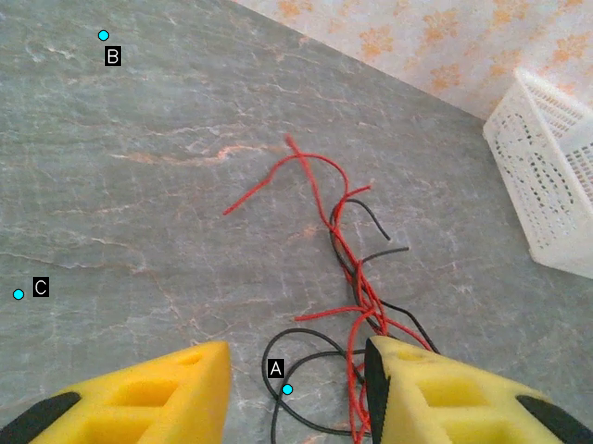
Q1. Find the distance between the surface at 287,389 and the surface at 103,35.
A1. The surface at 103,35 lies at a distance from the surface at 287,389 of about 372 mm.

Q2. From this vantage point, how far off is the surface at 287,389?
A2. Along the camera's viewing axis, the surface at 287,389 is 270 mm out.

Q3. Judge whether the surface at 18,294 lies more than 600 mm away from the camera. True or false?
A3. false

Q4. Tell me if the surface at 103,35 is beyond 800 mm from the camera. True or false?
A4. false

